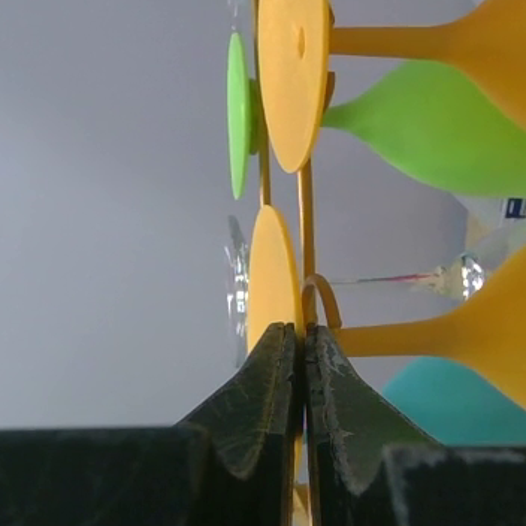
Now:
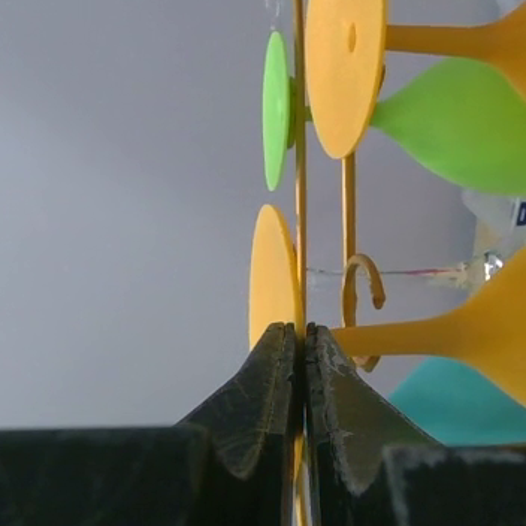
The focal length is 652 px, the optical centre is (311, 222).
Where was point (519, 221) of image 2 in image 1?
[508, 214]
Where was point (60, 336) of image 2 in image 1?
[50, 342]
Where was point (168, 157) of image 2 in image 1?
[152, 158]
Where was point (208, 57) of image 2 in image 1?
[190, 56]
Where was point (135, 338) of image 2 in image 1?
[125, 341]
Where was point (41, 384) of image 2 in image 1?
[32, 391]
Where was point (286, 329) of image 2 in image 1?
on the gripper
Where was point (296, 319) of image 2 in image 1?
on the gripper
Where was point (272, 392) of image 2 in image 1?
on the gripper
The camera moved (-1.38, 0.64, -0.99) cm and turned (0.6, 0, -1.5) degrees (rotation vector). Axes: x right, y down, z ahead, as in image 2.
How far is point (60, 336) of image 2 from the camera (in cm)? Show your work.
In image 1: (50, 342)
Lens distortion: small
With the camera's turn undone = (50, 342) rotated by (-0.6, 0, 1.5) degrees = (46, 342)
Parallax in x = 46 - 60 = -14 px
Pixels from centre = 46 - 311 = -265 px
Depth = (focal length * move right - pixels from centre * move ahead) / parallax = (652 * (-1.38) - (-265) * (-0.99)) / (-14) = (-899.76 - 262.35) / (-14) = -1162.11 / (-14) = 83.0 cm
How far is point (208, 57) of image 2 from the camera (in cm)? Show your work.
In image 1: (190, 56)
Lens distortion: small
With the camera's turn undone = (190, 56) rotated by (-0.6, 0, 1.5) degrees = (195, 60)
Parallax in x = 195 - 208 = -13 px
Pixels from centre = 195 - 311 = -116 px
Depth = (focal length * move right - pixels from centre * move ahead) / parallax = (652 * (-1.38) - (-116) * (-0.99)) / (-13) = (-899.76 - 114.84) / (-13) = -1014.6 / (-13) = 78.0 cm
